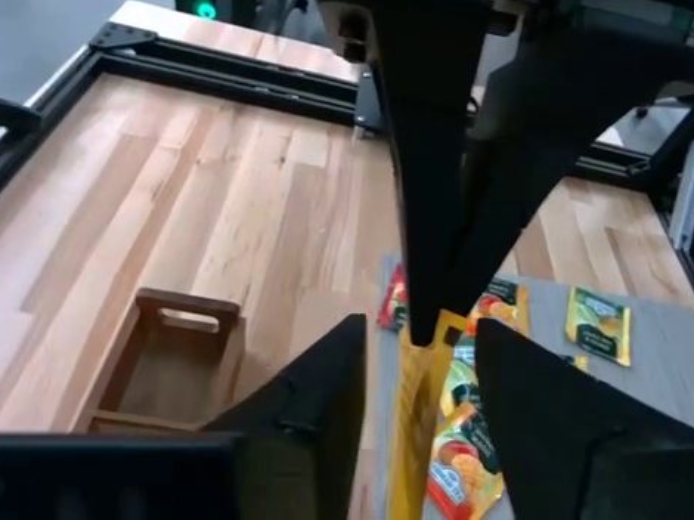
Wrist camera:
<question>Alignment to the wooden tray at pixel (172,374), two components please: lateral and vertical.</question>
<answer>6.6 inches left and 5.7 inches down in the tool frame.</answer>
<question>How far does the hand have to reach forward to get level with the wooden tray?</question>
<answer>7.9 inches from the fingertips.</answer>
